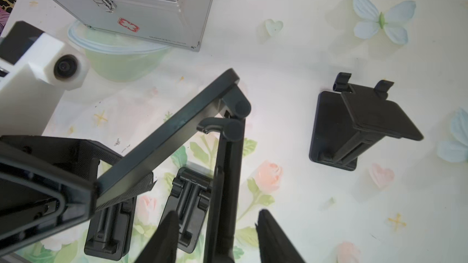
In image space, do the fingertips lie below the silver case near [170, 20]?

yes

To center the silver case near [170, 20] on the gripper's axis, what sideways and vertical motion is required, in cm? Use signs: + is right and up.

-7.4, 7.7

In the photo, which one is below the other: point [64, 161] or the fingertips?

the fingertips

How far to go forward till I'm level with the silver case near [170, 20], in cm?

24.4

